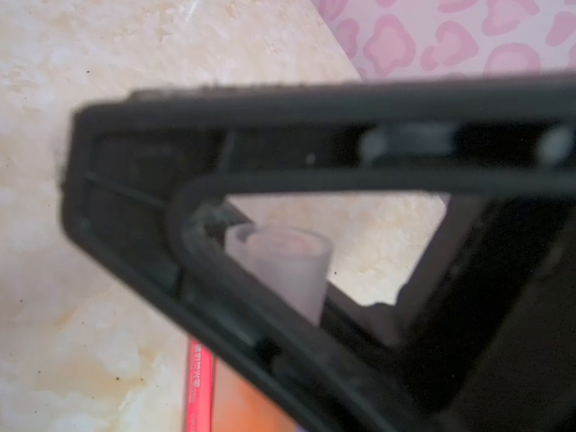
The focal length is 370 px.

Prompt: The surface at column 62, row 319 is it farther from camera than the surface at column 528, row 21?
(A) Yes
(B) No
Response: (B) No

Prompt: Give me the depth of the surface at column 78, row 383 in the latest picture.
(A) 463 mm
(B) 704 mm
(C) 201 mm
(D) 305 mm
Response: (C) 201 mm

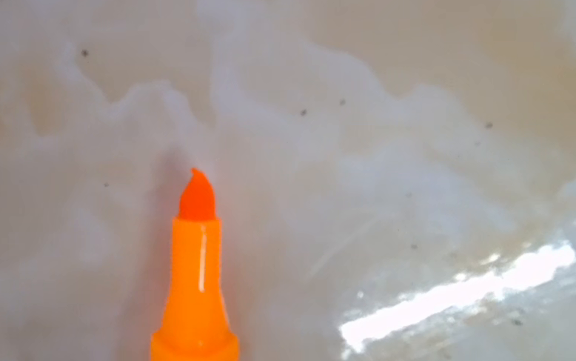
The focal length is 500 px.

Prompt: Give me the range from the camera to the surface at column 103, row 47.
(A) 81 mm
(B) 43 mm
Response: (A) 81 mm

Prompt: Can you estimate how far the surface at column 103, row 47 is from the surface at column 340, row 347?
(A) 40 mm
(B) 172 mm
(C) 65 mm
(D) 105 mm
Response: (C) 65 mm

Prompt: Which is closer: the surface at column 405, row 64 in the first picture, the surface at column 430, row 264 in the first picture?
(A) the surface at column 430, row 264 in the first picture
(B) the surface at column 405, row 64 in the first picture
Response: (A) the surface at column 430, row 264 in the first picture

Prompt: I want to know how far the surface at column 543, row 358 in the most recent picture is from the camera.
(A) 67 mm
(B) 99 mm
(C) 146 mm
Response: (B) 99 mm

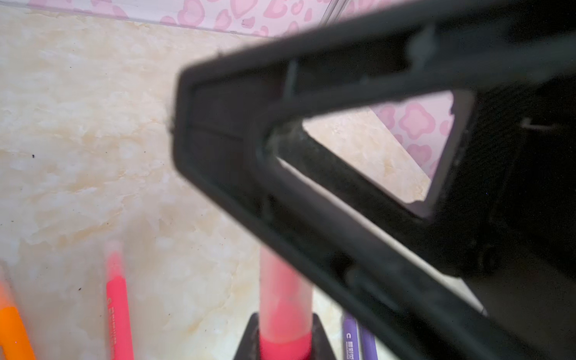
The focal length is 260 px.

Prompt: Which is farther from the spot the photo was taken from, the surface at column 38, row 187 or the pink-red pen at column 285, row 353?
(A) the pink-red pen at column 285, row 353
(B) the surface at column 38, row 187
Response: (B) the surface at column 38, row 187

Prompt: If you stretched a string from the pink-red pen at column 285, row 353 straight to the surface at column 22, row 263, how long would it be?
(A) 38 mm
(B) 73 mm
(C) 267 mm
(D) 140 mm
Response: (C) 267 mm

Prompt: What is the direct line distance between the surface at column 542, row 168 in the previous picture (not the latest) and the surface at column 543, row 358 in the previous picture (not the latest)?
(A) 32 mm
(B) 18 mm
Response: (A) 32 mm

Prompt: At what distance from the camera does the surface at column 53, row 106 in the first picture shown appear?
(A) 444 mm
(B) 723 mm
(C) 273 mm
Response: (C) 273 mm

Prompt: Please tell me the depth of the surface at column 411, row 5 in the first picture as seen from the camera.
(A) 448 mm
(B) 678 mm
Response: (B) 678 mm

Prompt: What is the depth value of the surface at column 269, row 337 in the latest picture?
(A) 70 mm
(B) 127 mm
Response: (A) 70 mm

